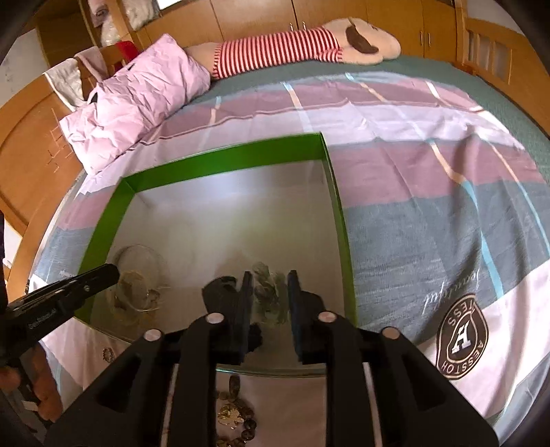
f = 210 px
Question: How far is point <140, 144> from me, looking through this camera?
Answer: 46.4 centimeters

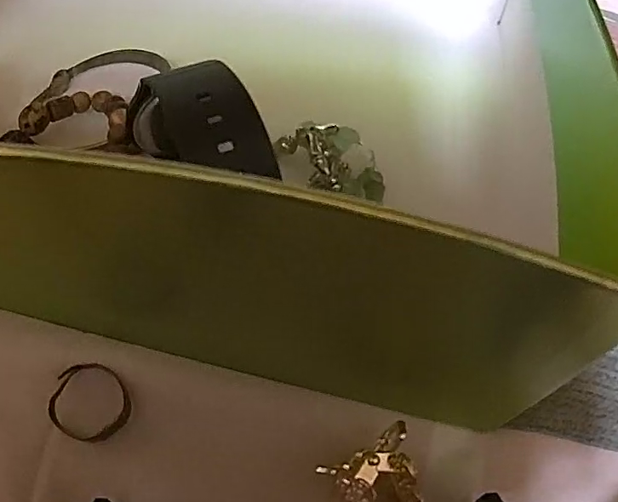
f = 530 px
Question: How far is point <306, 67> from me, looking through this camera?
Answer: 19.5 centimeters

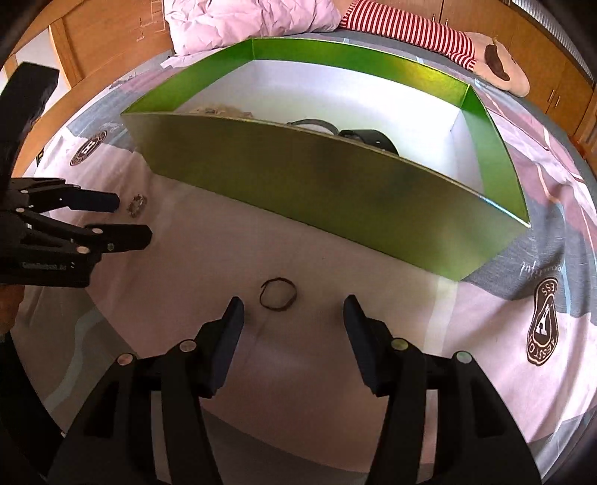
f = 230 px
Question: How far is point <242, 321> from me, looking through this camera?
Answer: 11.3 centimeters

